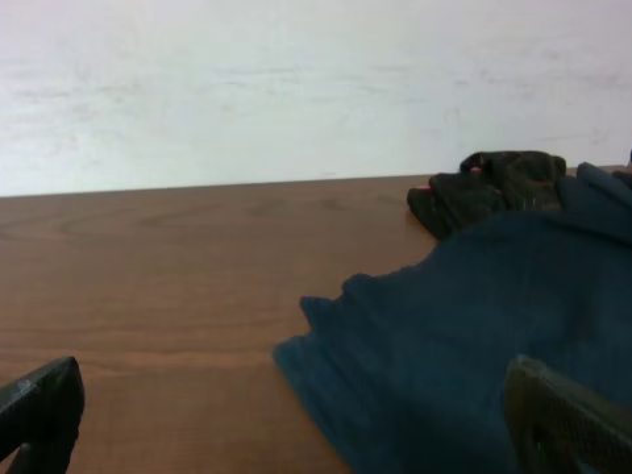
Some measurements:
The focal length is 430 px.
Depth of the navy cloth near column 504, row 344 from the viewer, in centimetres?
31.5
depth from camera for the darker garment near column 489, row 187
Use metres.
0.490
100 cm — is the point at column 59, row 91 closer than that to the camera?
yep
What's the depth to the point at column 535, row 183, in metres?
0.504
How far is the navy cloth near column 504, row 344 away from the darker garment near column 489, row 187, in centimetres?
22.8
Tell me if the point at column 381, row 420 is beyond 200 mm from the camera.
yep
